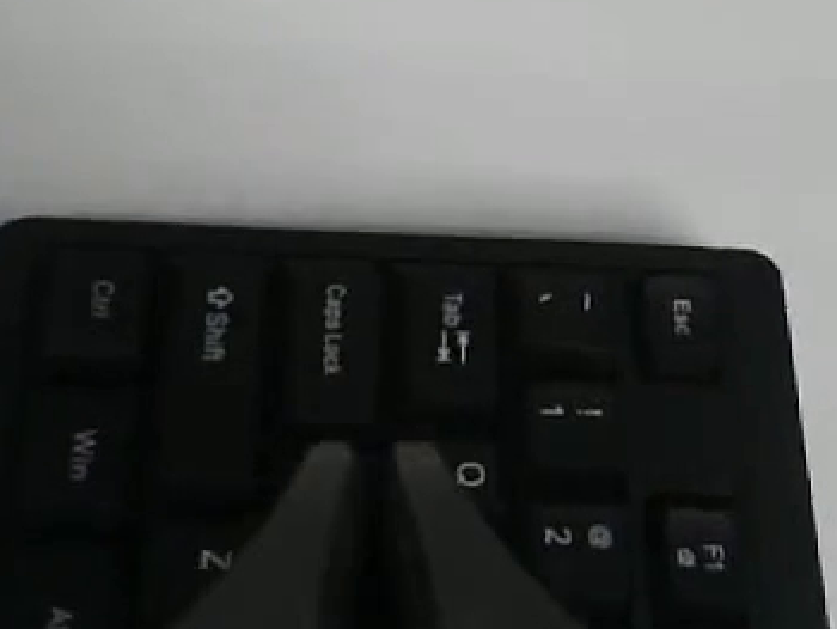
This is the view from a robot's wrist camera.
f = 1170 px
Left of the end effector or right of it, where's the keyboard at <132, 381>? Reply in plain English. With the gripper as reference, the keyboard at <132, 381> sits to the left.
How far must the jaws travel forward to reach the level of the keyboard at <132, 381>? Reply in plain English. The approach-axis offset between the TCP and the keyboard at <132, 381> is 6.6 cm.
